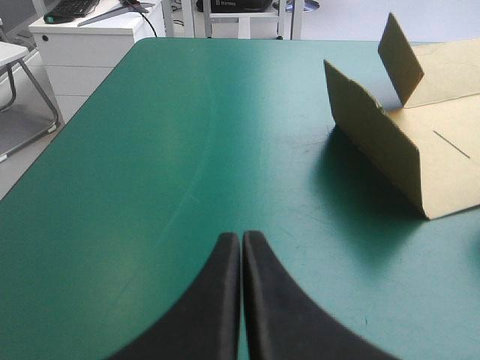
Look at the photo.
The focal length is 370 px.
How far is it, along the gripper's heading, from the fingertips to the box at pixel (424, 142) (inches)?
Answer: 13.0 inches
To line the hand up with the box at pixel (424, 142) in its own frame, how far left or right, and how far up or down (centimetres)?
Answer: 22.9 centimetres right; 6.8 centimetres down
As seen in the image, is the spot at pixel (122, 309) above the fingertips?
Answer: no
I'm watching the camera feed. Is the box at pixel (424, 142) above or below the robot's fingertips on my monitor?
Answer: above
